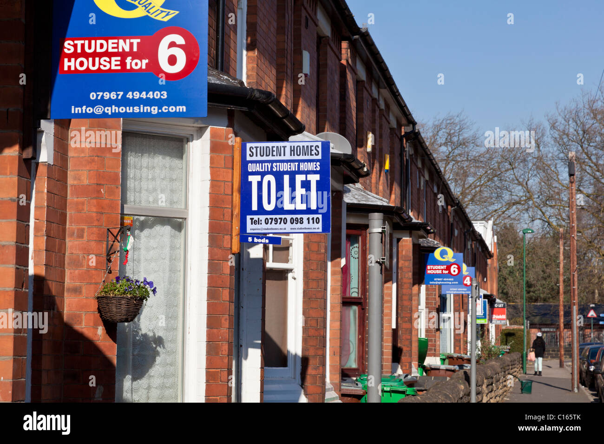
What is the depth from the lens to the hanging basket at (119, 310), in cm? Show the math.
Edge pixels: (96, 300), (143, 301)
Physical span parallel to the image plane ≈ 38.7 cm
Span in the image = √((143 − 96)² + (301 − 300)²) = 47 px
Focal length ≈ 800 px
Distance = focal length × physical span / span in the image = 800 × 38.7 / 47 = 658.7 cm
